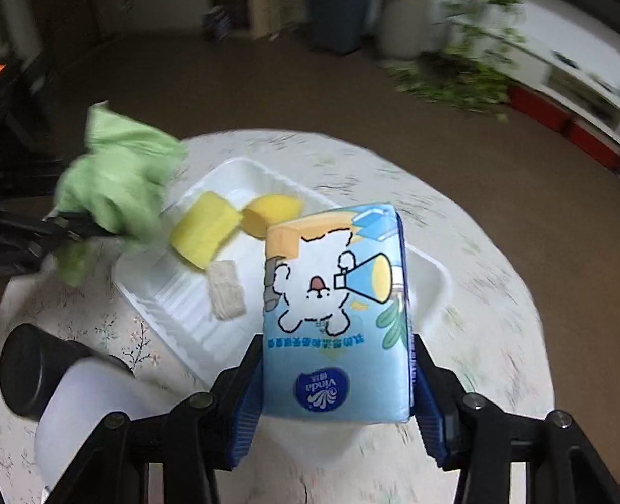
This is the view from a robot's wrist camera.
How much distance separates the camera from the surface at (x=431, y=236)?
30 centimetres
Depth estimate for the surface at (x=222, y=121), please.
126 centimetres
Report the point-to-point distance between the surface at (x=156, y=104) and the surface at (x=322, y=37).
104 centimetres
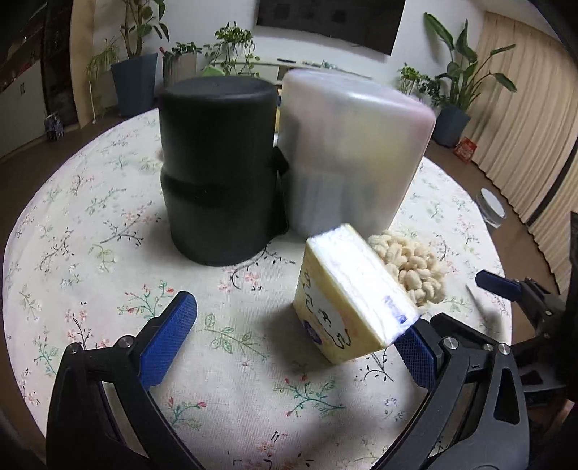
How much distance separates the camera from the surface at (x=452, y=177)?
151 centimetres
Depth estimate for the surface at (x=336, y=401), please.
10 centimetres
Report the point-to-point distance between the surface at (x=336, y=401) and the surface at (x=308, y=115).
17 centimetres
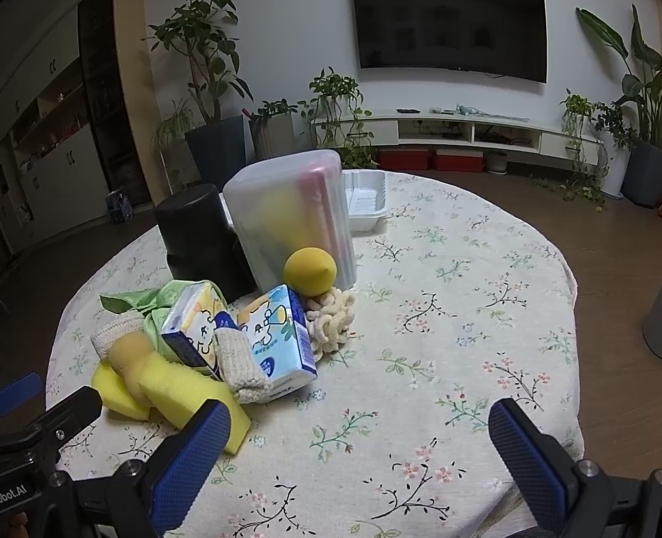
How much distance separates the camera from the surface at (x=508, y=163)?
191 centimetres
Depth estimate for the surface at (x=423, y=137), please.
192 centimetres
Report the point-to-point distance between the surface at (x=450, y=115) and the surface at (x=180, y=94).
198 centimetres
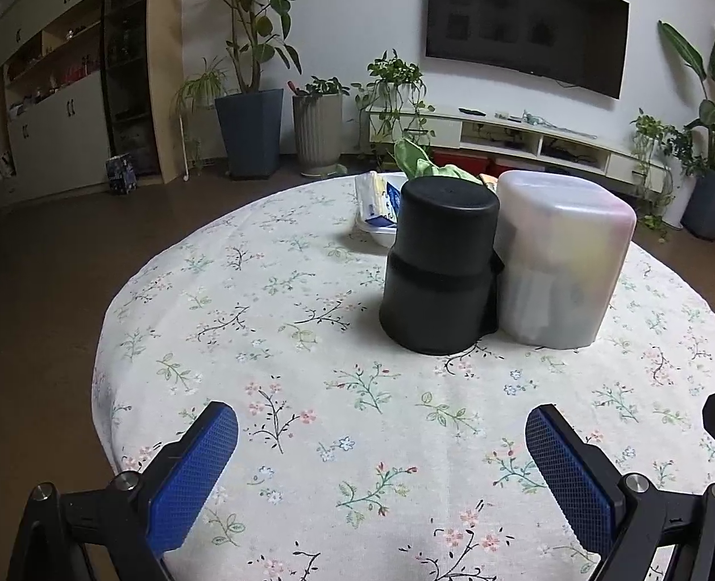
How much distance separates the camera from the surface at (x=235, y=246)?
39 centimetres
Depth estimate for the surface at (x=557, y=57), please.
155 centimetres
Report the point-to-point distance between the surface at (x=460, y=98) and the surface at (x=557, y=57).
72 centimetres
